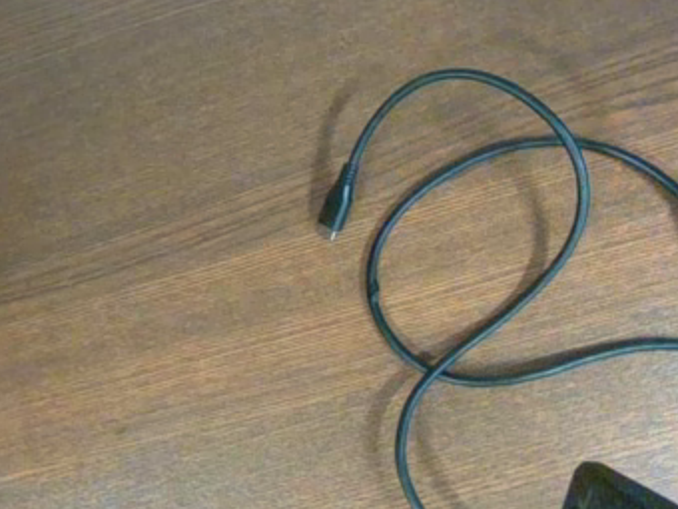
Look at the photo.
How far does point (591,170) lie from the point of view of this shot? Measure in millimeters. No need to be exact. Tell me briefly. The camera sees point (591,170) at a depth of 381 millimeters.
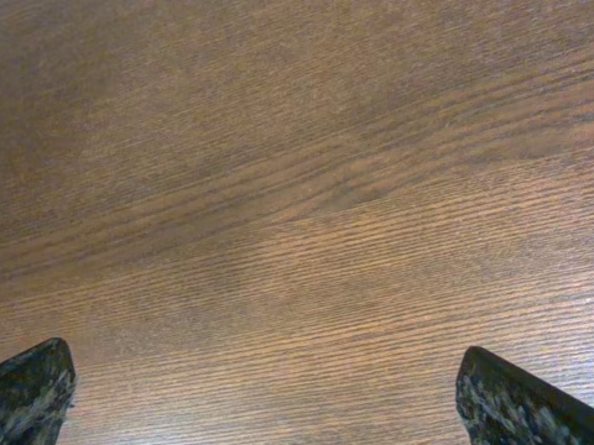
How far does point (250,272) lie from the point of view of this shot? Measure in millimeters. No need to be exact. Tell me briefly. The camera sees point (250,272) at a depth of 201 millimeters.
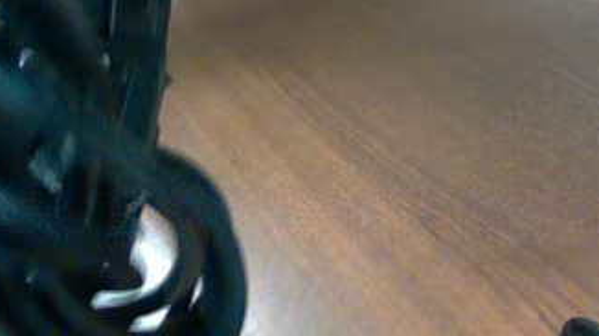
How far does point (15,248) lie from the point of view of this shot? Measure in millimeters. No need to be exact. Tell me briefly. The camera sees point (15,248) at a depth of 138 millimeters.
